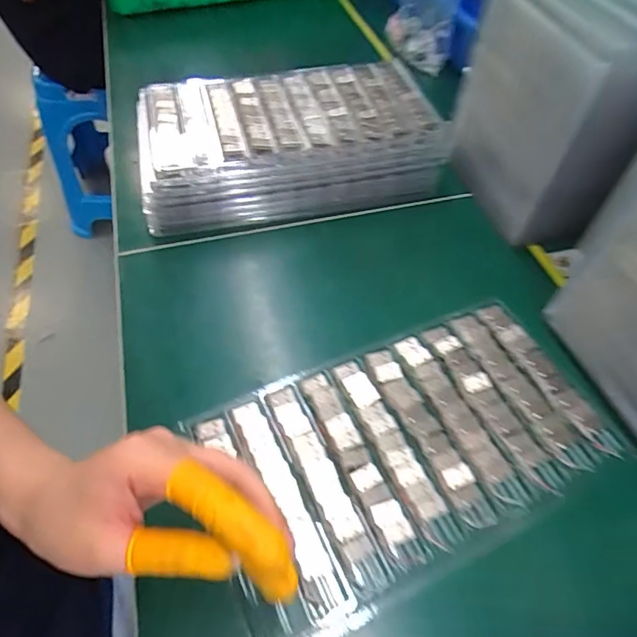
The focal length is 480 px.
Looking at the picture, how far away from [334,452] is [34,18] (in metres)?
1.34

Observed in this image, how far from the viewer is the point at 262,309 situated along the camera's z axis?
1.405 feet

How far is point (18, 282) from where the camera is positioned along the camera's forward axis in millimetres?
1439

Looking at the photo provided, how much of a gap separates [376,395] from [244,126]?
310 millimetres

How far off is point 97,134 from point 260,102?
1381 mm

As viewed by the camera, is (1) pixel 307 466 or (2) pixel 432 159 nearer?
(1) pixel 307 466

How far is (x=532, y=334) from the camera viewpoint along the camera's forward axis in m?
0.40

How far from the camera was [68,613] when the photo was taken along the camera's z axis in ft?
1.07

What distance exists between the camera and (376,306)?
0.42 meters

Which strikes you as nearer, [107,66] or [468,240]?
[468,240]

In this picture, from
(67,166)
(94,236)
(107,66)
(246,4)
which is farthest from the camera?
(94,236)

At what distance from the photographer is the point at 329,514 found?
30.9cm

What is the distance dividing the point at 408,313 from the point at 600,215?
0.18 meters

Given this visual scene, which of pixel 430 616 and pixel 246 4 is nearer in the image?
pixel 430 616

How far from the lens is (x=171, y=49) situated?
760mm

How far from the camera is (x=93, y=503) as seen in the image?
8.49 inches

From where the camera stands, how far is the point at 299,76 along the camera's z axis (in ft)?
1.77

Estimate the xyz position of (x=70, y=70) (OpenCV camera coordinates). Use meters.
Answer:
(-0.626, -0.626, 1.192)

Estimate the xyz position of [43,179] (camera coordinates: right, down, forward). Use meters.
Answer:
(-1.006, -0.509, 1.721)

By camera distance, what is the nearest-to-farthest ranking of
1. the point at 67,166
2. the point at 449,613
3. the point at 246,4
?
the point at 449,613 < the point at 246,4 < the point at 67,166

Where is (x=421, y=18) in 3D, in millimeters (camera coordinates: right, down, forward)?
(139, -407, 650)

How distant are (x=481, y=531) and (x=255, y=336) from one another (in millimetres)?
226

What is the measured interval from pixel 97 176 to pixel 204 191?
1508 mm
